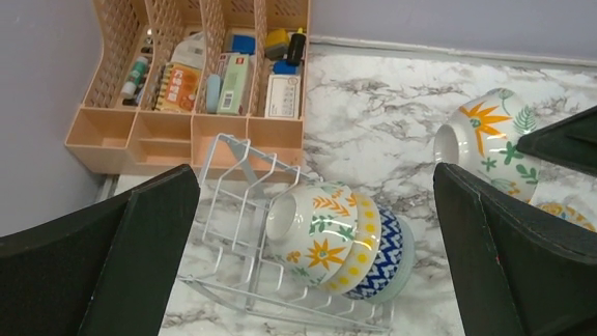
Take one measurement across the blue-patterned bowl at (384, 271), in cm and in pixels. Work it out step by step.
Actual span ≈ 9.8 cm
Opposite edges: (364, 299), (395, 216)
Span in pixels = √((395 - 364)² + (299 - 216)²) = 89 px
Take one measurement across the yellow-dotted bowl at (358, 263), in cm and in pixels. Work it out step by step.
Actual span ≈ 10.4 cm
Opposite edges: (342, 292), (372, 200)
Span in pixels = √((372 - 342)² + (292 - 200)²) = 97 px
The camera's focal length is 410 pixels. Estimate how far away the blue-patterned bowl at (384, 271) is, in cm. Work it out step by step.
Depth = focal length · actual span / span in pixels = 410 · 9.8 / 89 = 45.1 cm
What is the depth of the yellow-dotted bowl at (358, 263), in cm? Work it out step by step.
Depth = focal length · actual span / span in pixels = 410 · 10.4 / 97 = 44.0 cm
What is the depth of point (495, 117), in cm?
34.3
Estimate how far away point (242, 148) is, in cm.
47.2
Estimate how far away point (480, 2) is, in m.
0.732
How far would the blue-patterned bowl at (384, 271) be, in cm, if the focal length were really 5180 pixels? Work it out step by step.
Depth = focal length · actual span / span in pixels = 5180 · 9.8 / 89 = 570.4 cm
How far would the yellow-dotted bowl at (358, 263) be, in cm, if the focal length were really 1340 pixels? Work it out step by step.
Depth = focal length · actual span / span in pixels = 1340 · 10.4 / 97 = 143.7 cm
